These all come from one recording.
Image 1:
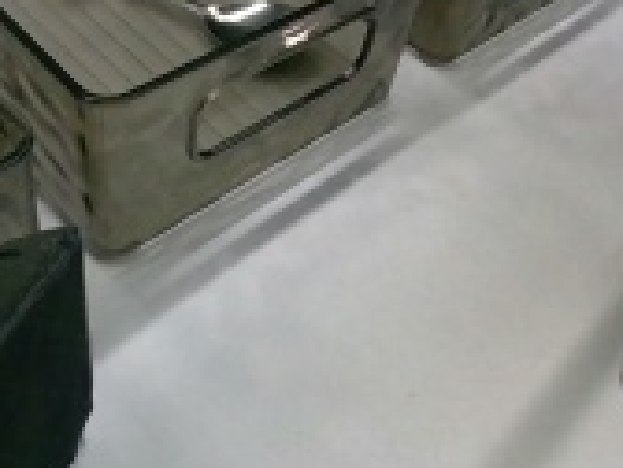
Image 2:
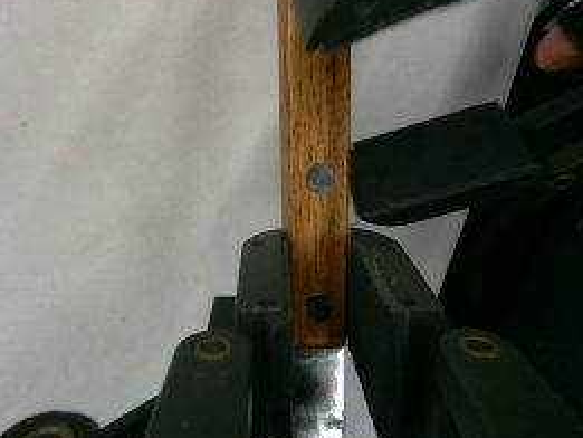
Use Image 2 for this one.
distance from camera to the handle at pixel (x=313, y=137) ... 8.6 cm
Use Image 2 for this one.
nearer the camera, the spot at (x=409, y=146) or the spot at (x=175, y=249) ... the spot at (x=409, y=146)
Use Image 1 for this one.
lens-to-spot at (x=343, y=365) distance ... 26.4 cm
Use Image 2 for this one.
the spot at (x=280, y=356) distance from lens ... 7.4 cm
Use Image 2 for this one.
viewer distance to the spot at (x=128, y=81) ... 15.7 cm
